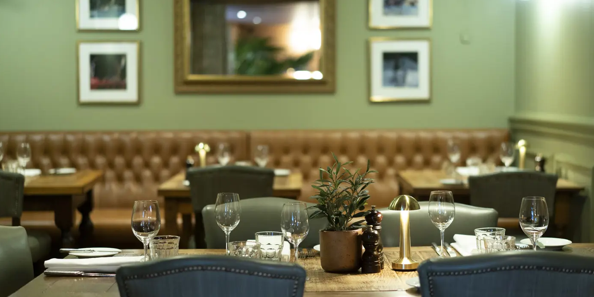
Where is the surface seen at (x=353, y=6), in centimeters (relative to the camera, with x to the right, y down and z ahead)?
(53, -133, 599)

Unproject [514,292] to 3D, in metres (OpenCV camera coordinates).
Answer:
(0.49, 0.33, 1.46)

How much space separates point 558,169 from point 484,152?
1.12m

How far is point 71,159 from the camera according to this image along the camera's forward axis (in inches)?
231

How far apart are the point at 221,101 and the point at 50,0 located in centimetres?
181

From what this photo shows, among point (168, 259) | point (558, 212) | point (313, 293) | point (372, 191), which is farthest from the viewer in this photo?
point (372, 191)

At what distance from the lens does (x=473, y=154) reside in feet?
19.6

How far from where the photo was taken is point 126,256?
224 cm

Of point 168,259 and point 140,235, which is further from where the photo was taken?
point 140,235

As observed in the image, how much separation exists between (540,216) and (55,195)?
123 inches

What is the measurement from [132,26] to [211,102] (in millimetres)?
1006

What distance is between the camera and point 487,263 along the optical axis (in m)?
1.44

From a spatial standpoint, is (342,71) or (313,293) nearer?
(313,293)

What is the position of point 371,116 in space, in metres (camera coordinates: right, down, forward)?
(0.70, -0.30, 6.08)

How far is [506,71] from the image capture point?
6039 mm

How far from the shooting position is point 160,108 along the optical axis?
6032 millimetres

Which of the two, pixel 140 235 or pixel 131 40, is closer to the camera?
pixel 140 235

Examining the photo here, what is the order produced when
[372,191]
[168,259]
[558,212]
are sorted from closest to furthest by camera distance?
[168,259]
[558,212]
[372,191]

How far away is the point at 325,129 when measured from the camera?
609 cm

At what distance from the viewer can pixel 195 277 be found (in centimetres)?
146

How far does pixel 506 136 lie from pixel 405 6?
152 cm

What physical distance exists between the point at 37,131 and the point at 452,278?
530 cm

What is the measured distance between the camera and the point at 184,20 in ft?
19.4
